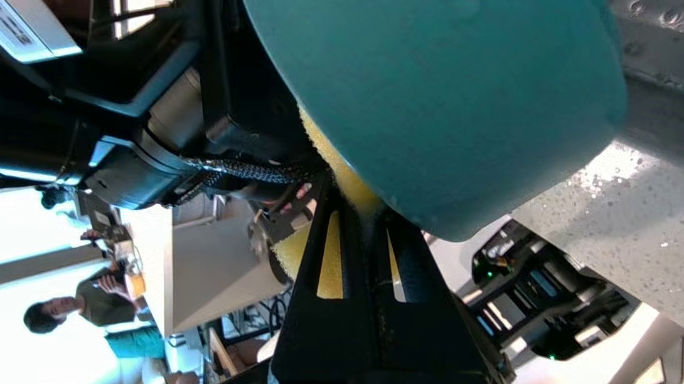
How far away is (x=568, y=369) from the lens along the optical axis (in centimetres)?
97.0

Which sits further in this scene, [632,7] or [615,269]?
[632,7]

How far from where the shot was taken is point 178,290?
5.669ft

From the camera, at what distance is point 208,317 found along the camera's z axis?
5.526 feet

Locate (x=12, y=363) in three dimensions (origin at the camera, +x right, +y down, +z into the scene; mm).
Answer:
(-2990, 1555, 3476)

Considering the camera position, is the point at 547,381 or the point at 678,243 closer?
the point at 678,243

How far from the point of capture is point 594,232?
0.32m

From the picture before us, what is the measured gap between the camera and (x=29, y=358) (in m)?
3.56

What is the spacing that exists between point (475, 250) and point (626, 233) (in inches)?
33.20

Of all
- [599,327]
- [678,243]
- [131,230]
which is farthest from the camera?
[131,230]

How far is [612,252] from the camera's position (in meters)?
0.31

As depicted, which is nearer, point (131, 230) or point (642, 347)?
point (642, 347)

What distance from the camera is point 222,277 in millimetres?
1869

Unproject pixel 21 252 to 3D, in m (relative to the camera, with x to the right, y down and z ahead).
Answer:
(-3.296, 0.618, 3.950)

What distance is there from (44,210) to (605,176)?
18.069 feet

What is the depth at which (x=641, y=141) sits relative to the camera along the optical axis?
0.939ft

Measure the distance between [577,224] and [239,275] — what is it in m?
1.77

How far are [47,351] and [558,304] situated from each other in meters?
4.43

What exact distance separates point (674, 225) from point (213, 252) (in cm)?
193.4

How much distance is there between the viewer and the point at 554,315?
3.157 feet

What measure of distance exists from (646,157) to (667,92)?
6.70 inches

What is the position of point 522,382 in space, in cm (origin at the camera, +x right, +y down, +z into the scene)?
(45.8, 48.6, 104.9)

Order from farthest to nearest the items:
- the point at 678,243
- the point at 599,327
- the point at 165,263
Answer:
the point at 165,263, the point at 599,327, the point at 678,243
